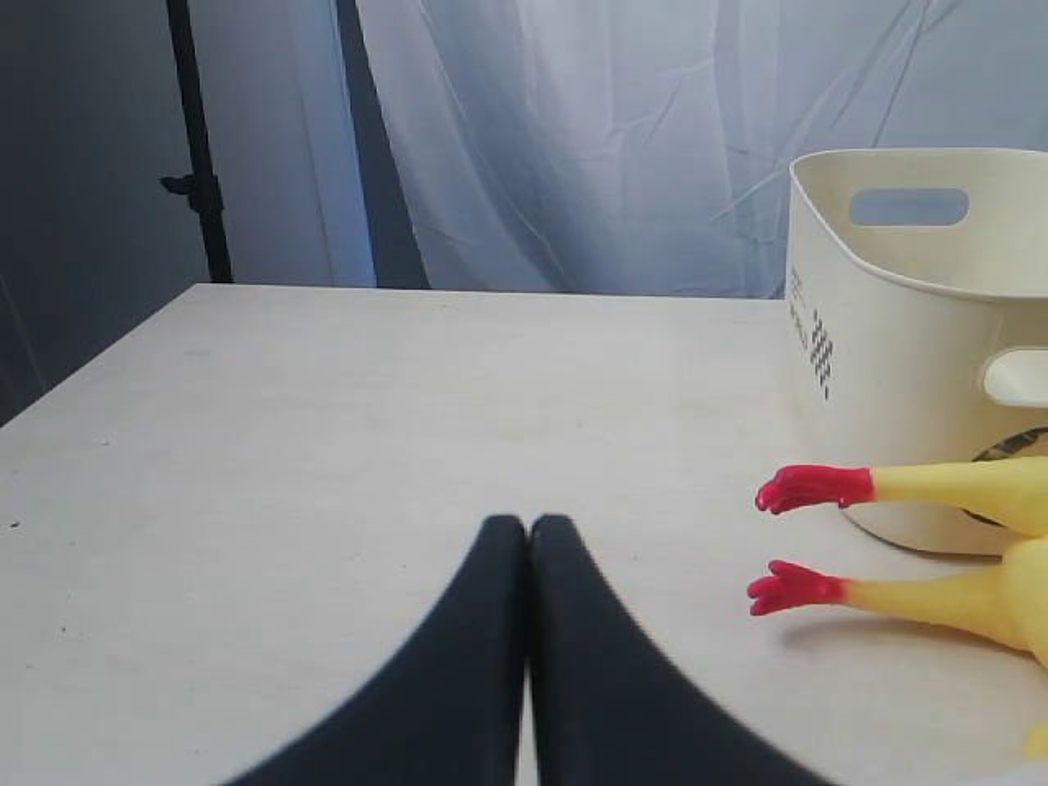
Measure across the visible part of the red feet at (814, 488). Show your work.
True size ≈ 1.7 cm
Edge pixels: (812, 465), (816, 505)
Size in the image = sqrt((816 - 812)^2 + (505 - 465)^2) = 40 px
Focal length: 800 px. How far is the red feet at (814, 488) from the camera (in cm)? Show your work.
Depth = focal length * true size / size in the image = 800 * 1.7 / 40 = 34.0 cm
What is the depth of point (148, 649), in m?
0.366
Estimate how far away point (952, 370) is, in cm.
34.2
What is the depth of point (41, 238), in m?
1.221
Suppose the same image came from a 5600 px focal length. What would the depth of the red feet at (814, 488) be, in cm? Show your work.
Depth = focal length * true size / size in the image = 5600 * 1.7 / 40 = 238.0 cm
